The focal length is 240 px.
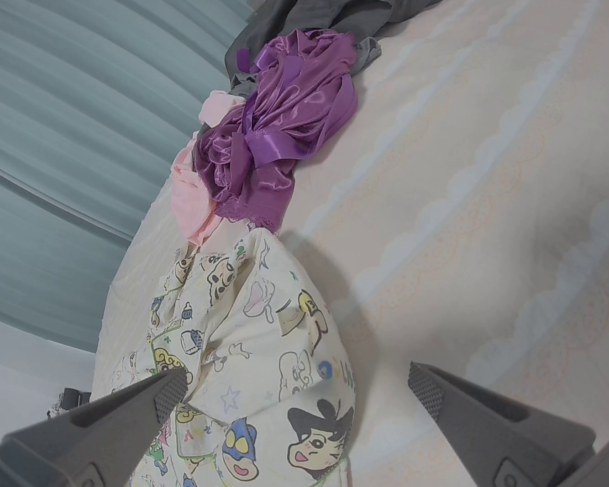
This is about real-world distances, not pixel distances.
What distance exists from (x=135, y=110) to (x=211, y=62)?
0.511m

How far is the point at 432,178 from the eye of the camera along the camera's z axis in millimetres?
142

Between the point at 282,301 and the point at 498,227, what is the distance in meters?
0.141

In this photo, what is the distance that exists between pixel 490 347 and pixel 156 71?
1603mm

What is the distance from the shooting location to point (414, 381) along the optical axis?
8.2 centimetres

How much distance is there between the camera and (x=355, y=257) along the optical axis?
0.515 ft

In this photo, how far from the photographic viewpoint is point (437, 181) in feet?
0.454

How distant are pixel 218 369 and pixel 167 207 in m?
0.683

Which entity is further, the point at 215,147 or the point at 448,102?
the point at 215,147

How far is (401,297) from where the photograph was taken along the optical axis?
4.90 inches

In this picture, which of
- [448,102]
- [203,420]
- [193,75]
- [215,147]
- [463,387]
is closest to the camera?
[463,387]

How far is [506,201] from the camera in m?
0.104

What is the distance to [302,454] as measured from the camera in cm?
9.4

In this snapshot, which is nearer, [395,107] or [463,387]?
[463,387]

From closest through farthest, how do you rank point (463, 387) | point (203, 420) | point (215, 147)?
point (463, 387), point (203, 420), point (215, 147)

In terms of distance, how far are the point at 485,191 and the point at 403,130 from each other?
0.088 meters

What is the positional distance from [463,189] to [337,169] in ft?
0.364

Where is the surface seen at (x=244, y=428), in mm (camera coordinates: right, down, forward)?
(-35, 111, 115)

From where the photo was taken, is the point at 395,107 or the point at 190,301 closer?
the point at 395,107

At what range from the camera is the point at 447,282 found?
4.40 inches

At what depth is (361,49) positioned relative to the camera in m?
0.242

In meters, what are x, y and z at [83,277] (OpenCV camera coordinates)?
(-1.708, 0.247, 1.376)

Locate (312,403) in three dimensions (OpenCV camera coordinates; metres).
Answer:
(0.004, 0.076, 0.099)
